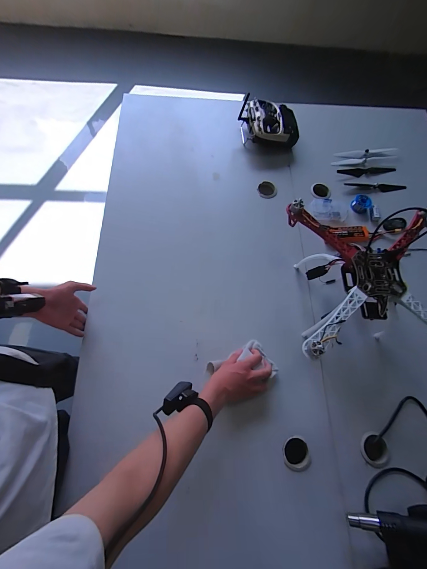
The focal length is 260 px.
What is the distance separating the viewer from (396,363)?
2.162 ft

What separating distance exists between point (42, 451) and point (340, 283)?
764 millimetres

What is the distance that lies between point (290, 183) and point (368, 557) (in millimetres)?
930

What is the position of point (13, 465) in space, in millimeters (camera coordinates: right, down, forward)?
(-273, 247, 350)

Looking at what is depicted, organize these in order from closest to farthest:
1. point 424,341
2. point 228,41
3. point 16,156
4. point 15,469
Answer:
point 15,469 → point 424,341 → point 16,156 → point 228,41

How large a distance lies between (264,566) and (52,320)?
0.78m

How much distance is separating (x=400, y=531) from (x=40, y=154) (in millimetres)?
2595

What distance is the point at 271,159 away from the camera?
909mm

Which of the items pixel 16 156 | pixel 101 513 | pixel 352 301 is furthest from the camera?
pixel 16 156

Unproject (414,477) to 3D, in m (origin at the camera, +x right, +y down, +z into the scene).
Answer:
(0.445, 0.429, 0.569)

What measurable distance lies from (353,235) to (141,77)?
7.753ft

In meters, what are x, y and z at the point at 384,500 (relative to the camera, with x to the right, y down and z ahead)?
(0.364, 0.459, 0.545)

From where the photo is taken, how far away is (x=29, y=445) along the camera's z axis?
385mm

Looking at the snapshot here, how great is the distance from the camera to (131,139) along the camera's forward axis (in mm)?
908

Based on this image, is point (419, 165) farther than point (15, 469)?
Yes

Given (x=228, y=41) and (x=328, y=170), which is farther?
(x=228, y=41)

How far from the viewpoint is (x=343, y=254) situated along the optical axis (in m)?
0.57

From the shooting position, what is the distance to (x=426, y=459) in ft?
1.91

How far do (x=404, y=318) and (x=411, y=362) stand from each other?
11.2 cm

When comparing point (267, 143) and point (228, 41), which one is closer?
point (267, 143)

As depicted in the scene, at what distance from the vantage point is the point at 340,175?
0.86 m

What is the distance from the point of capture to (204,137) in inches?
34.94

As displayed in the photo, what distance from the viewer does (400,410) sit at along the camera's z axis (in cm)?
61.8
